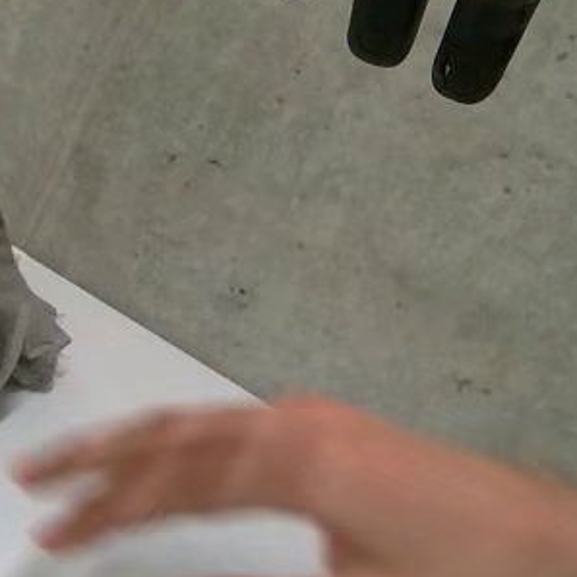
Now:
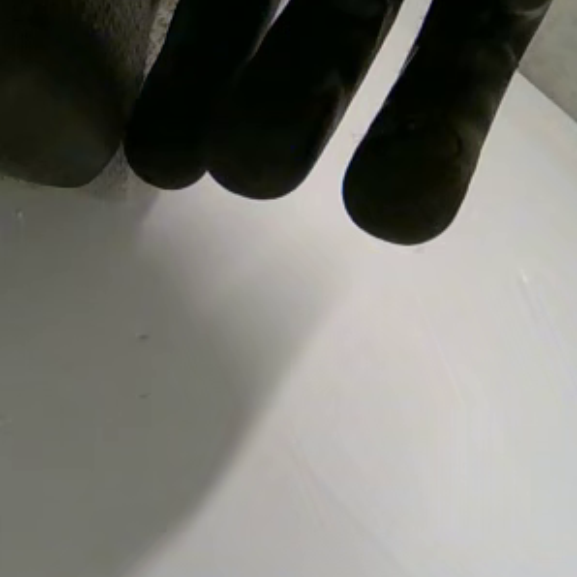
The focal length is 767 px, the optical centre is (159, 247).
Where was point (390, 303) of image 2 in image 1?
out of view
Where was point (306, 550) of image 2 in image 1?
out of view
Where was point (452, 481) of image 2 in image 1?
out of view
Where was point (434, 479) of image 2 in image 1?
out of view
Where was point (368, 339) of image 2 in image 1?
out of view
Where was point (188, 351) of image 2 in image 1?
out of view
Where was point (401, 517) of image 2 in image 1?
out of view
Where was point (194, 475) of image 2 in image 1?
out of view
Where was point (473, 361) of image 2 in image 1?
out of view
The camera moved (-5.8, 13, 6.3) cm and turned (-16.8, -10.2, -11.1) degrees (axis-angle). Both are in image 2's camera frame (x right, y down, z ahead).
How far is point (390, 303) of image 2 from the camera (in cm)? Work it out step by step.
Match in image 1: out of view, so can't triangulate
Depth by eye ≈ 34.1 cm
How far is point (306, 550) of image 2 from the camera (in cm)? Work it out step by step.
Match in image 1: out of view, so can't triangulate
Depth by eye ≈ 24.8 cm
